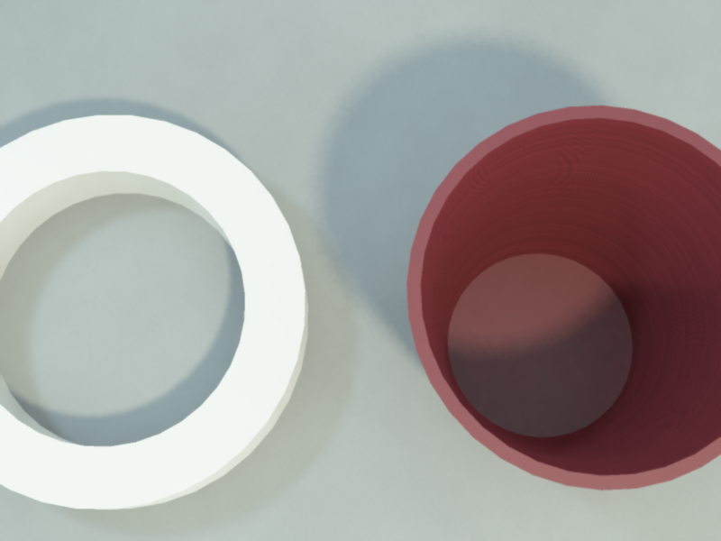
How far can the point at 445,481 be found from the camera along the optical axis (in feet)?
1.106

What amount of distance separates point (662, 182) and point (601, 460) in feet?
0.221

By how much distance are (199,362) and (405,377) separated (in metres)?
0.060

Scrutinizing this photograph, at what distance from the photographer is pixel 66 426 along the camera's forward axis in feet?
1.113

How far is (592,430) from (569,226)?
5.6 centimetres

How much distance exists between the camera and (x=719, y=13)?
365 mm

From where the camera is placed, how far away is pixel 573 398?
0.338 meters

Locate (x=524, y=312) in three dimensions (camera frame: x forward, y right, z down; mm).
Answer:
(342, 47, 12)

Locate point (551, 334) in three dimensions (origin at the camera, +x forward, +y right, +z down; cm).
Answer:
(34.1, 5.5, 1.9)

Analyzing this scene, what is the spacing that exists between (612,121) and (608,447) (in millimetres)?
82

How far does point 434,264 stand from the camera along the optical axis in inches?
10.97

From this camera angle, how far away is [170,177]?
329mm

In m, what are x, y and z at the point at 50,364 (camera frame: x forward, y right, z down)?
(0.343, -0.090, 0.027)

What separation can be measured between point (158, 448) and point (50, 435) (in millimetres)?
35

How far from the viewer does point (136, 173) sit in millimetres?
329

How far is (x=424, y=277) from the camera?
10.39 inches

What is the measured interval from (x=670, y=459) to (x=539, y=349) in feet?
0.294

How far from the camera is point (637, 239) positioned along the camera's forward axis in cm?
31.2
